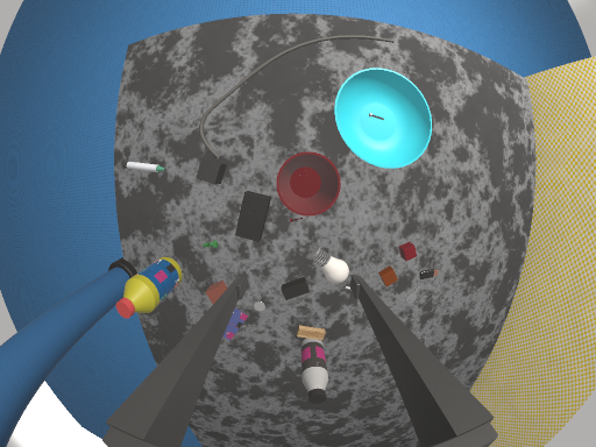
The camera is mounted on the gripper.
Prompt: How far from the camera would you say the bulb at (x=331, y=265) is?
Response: 376 mm.

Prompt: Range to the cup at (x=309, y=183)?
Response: 381 mm, roughly.

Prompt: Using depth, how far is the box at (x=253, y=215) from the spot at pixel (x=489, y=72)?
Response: approx 628 mm

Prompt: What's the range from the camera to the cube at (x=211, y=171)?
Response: I'd say 345 mm.

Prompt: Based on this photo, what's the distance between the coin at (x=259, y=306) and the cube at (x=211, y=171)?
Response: Around 265 mm.

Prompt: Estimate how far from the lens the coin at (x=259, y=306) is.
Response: Roughly 428 mm from the viewpoint.

